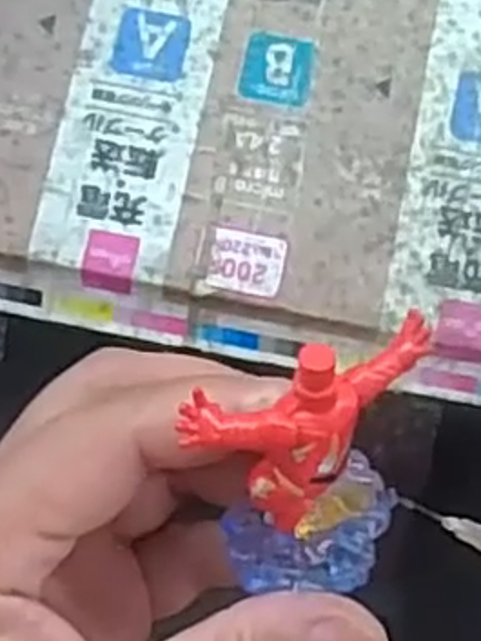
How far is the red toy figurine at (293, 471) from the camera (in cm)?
22.2
